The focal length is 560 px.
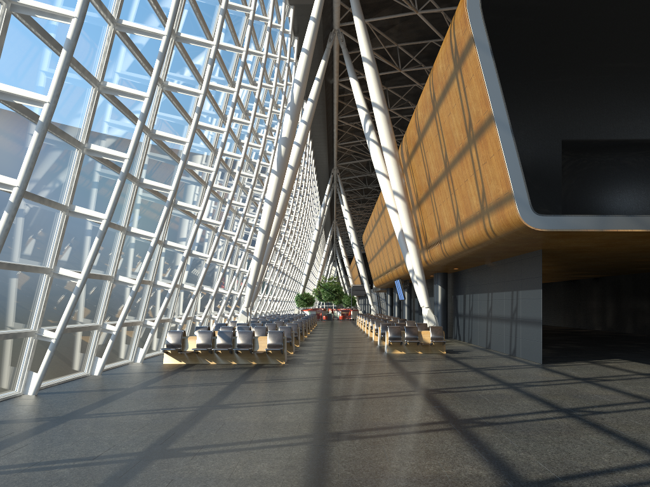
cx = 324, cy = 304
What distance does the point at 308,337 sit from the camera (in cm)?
2700

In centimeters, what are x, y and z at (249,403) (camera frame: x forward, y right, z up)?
(892, -121, -159)

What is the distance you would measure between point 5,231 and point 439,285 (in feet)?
68.4

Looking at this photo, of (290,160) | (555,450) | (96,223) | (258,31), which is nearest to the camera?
(555,450)

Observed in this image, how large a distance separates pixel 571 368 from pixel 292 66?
2112 centimetres

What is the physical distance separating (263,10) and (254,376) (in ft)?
45.7

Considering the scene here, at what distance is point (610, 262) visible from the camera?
19.5 metres

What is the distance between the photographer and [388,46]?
3298cm

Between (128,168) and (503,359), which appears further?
(503,359)

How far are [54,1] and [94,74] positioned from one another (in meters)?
1.65

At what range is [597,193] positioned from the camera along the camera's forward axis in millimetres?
19114

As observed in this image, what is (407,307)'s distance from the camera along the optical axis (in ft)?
124

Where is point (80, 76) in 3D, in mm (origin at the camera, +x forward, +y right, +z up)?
(9201, -4023, 3749)

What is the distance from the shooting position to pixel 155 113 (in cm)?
1242

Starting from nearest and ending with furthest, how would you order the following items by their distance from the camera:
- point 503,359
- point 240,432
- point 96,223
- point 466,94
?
point 240,432 < point 96,223 < point 466,94 < point 503,359

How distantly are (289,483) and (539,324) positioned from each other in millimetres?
11659

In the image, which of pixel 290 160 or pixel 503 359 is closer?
pixel 503 359

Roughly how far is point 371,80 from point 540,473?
18309 millimetres

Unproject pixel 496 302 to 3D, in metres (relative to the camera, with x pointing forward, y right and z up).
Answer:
(18.82, 5.77, 0.07)

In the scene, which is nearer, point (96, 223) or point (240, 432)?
point (240, 432)

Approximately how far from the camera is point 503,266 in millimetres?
18046

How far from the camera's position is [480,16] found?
36.6 feet

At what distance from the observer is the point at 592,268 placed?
894 inches
